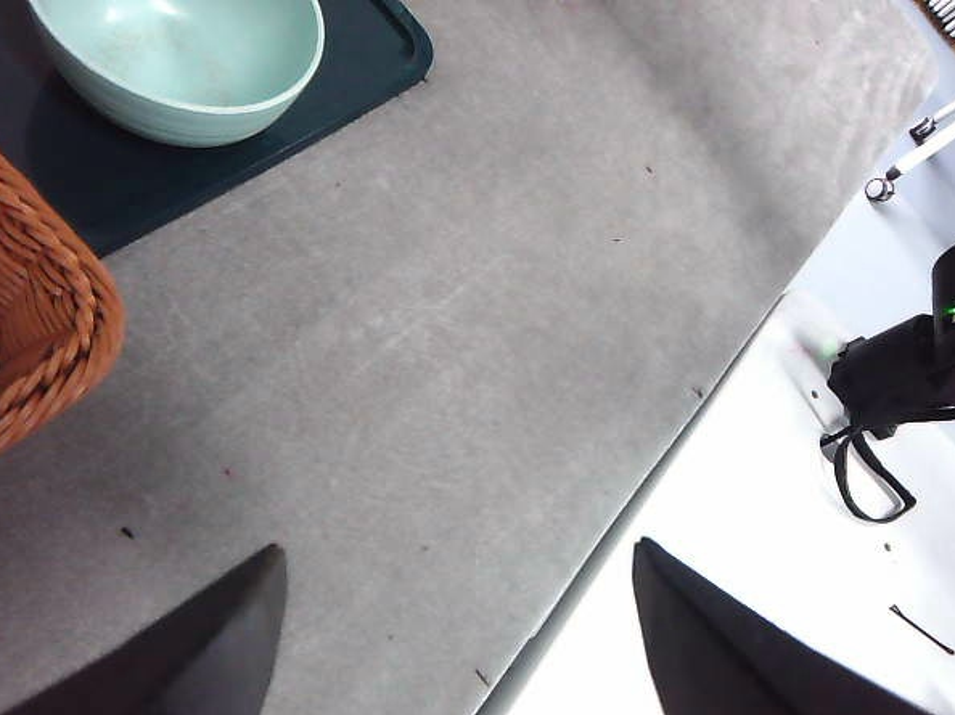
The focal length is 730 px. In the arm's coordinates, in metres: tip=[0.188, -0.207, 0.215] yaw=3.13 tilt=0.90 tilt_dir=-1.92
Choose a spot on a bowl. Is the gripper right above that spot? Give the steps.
Bowl: pixel (190, 73)
Going straight down, the gripper lands at: (271, 674)
Error right in the image ≈ -0.074 m
Error up in the image ≈ 0.271 m
Image right, in the arm's axes = (cos(yaw), sin(yaw)) = (cos(3.13), sin(3.13)) = (-1.000, 0.012)
Image up, in the arm's axes = (-sin(yaw), cos(yaw)) = (-0.012, -1.000)
Move = error right × image right + error up × image up = -0.074 × (-1.000, 0.012) + 0.271 × (-0.012, -1.000) = (0.071, -0.272) m
Goal = tip + move = (0.188, -0.207) + (0.071, -0.272) = (0.259, -0.479) m
Length of the move = √(0.071² + (-0.272)²) = 0.281 m
Lined up (within 0.02 m)? 0.281 ≥ 0.02, so no
